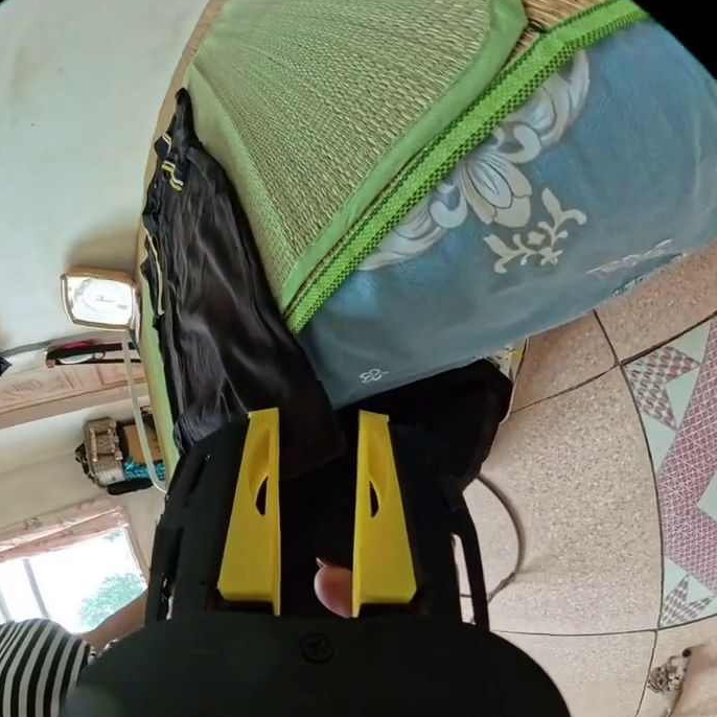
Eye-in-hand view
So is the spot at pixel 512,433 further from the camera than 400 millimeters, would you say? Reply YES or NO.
YES
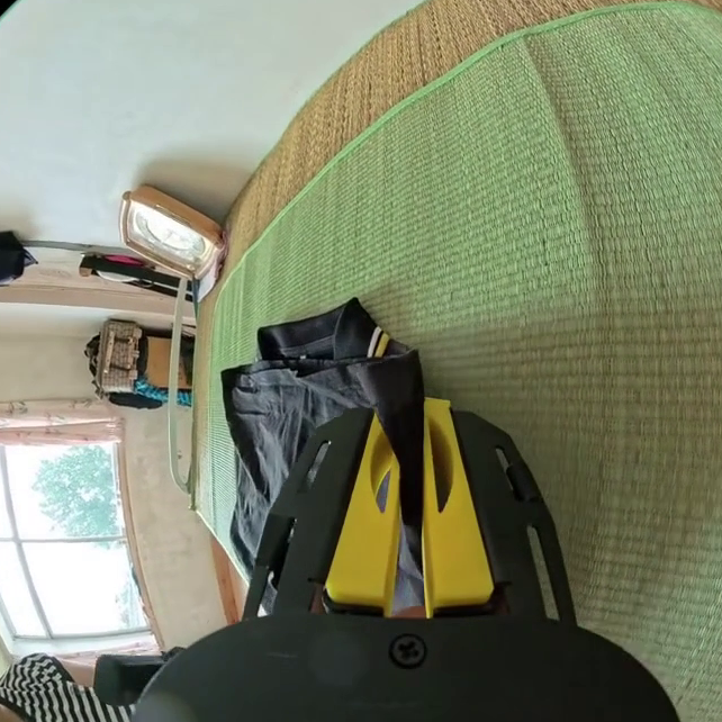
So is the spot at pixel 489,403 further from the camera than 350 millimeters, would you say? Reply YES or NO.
NO
